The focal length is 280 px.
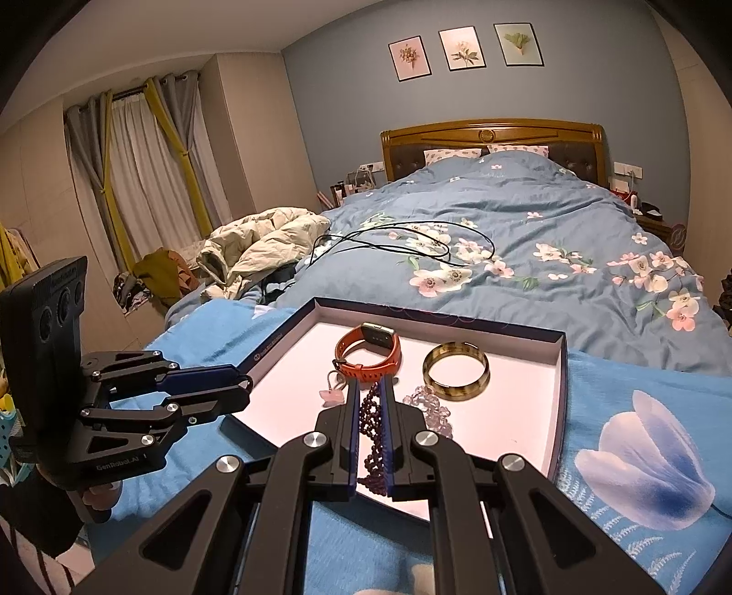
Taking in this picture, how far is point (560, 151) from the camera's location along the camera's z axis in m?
1.337

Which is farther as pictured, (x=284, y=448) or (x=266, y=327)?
(x=266, y=327)

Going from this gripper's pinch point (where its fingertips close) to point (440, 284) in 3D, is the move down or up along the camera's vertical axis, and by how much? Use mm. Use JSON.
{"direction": "up", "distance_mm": 101}

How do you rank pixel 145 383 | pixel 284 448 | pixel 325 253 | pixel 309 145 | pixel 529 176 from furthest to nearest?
pixel 309 145
pixel 529 176
pixel 325 253
pixel 145 383
pixel 284 448

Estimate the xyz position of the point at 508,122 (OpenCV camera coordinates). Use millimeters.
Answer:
(1019, -1402, 1473)

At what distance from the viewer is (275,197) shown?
242.5cm

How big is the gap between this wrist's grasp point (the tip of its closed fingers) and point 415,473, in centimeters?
6.1

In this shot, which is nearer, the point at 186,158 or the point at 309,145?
the point at 186,158

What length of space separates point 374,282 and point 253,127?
97.18 inches

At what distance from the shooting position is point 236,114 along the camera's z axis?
1.816 m

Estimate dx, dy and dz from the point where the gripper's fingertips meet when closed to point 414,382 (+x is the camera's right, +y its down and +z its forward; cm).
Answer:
(4.2, 2.3, 12.1)

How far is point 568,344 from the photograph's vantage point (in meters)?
0.340

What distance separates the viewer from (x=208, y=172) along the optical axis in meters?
2.135

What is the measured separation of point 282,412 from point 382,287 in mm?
341

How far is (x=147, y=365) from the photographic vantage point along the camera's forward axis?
0.494 feet

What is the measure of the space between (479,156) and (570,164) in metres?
0.684

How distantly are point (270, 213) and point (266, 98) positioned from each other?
6.906 ft

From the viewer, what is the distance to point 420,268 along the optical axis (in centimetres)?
57.8

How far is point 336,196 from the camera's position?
2.346 meters

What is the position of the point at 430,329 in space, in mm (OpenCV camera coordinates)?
(65, 13, 286)

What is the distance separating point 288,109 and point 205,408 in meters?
3.133

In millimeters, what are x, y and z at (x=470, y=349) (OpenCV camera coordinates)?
(99, 31, 258)

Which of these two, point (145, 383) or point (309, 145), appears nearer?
point (145, 383)

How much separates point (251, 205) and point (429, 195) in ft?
6.199

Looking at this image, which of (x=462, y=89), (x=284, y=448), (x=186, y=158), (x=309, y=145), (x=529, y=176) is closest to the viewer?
(x=284, y=448)

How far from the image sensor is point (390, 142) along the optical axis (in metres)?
2.064

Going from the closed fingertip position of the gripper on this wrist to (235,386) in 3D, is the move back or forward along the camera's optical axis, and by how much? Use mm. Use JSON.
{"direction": "forward", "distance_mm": 28}
